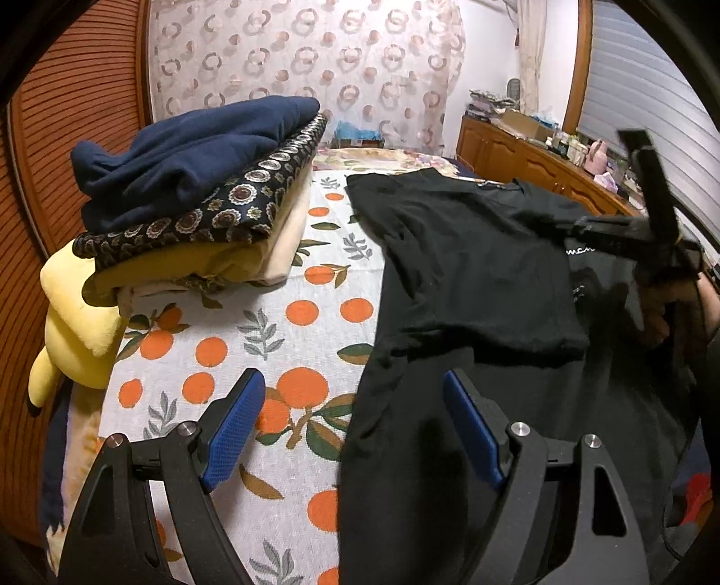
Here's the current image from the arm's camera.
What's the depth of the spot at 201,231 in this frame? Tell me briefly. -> 13.4 cm or so.
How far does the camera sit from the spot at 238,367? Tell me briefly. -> Roughly 14.2 cm.
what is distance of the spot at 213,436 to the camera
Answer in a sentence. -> That's 6.9 cm.
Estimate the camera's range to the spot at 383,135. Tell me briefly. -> Roughly 173.6 cm.
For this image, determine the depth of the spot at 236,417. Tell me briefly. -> Approximately 8.4 cm.
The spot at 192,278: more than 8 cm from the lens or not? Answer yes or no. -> Yes
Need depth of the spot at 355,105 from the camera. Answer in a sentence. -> It's 156.6 cm away.
